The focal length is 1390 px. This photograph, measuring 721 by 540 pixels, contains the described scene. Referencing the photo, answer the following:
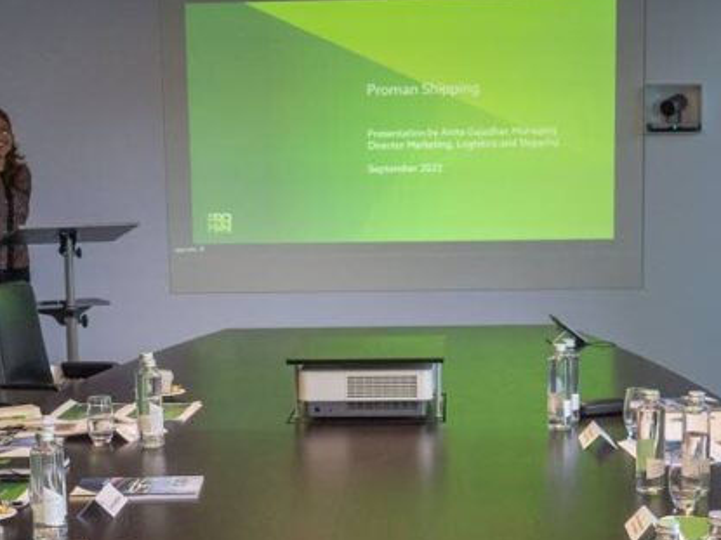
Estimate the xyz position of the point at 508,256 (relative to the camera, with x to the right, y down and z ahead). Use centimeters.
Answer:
(81, -8, 765)

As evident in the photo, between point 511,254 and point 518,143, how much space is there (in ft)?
2.00

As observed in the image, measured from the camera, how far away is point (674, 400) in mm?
4014

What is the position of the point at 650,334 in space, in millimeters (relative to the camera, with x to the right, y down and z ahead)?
(1578, 348, 7640)

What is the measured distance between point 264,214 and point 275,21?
1.06 m

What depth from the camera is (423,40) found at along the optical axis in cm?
751

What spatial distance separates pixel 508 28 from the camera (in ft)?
24.6

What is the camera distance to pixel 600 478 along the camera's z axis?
3258 mm

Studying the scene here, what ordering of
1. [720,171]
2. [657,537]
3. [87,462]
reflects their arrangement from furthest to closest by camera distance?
1. [720,171]
2. [87,462]
3. [657,537]

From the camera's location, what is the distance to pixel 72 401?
13.9 ft

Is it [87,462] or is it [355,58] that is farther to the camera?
[355,58]

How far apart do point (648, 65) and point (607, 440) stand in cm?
423

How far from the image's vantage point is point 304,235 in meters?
7.70

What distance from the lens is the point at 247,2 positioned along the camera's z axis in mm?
7503

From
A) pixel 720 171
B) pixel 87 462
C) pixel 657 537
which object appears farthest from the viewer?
pixel 720 171

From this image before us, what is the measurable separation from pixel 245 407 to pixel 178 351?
1191mm

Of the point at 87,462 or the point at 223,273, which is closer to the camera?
the point at 87,462

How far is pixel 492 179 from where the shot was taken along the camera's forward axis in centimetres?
762

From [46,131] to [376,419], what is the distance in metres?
4.16

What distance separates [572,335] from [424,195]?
317 centimetres

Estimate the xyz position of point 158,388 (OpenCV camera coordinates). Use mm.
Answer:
(-590, 345, 4046)

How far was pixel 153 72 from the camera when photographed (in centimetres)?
751
